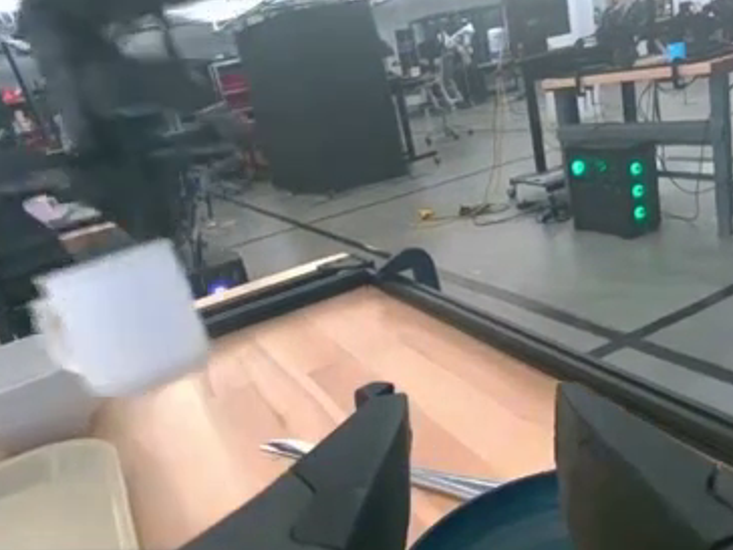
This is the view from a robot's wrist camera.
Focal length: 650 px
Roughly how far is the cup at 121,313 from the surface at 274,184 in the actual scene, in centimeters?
491.2 cm
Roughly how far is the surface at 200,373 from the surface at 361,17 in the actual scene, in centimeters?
464.3 cm
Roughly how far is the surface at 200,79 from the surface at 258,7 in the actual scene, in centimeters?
474.8 cm
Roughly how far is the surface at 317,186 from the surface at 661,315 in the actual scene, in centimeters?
329.1 cm
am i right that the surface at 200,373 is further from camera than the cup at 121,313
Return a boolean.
true
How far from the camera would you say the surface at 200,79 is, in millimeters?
481 mm
